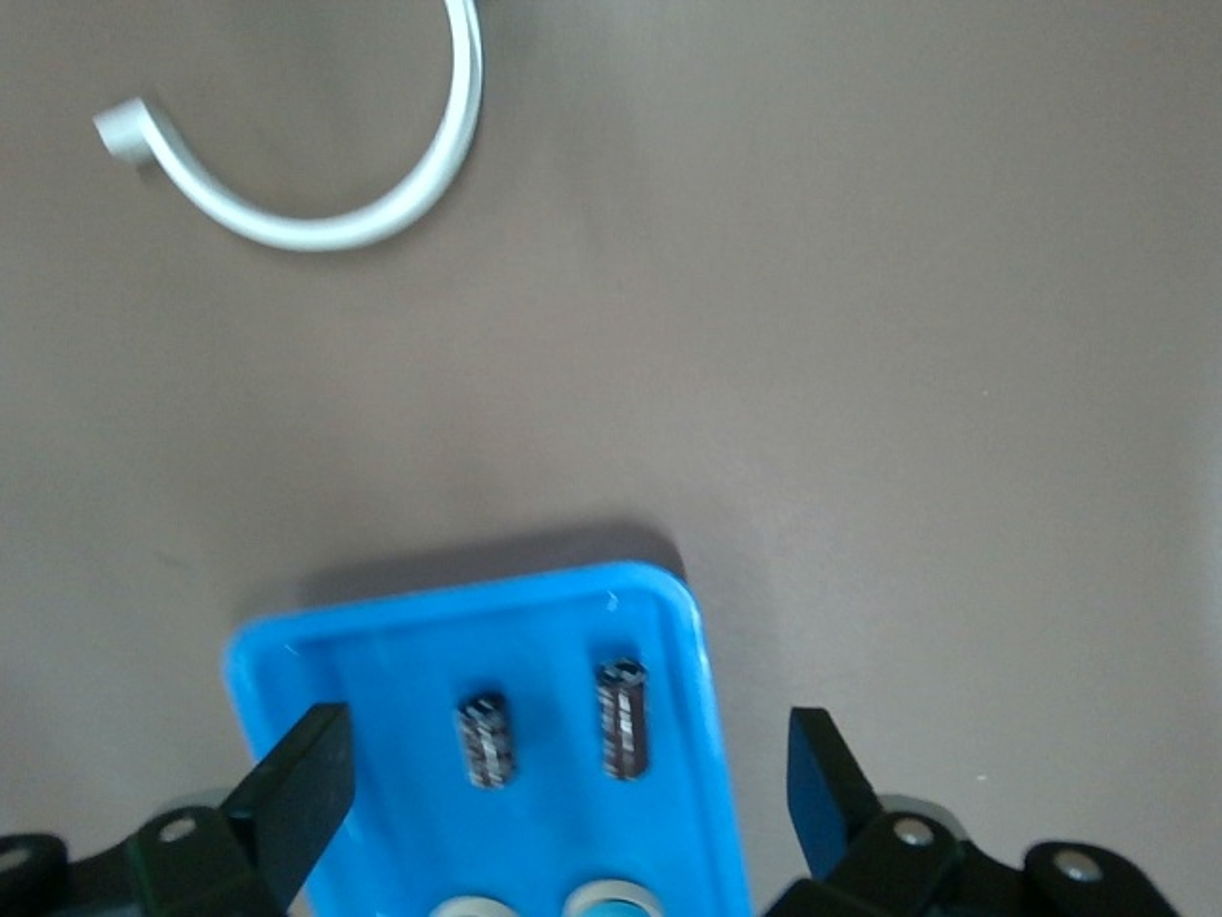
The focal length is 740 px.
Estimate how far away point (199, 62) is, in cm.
34.8
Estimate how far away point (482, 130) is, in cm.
35.3
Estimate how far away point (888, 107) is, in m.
0.346
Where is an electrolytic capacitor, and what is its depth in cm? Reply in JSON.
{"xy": [621, 679], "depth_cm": 40.5}
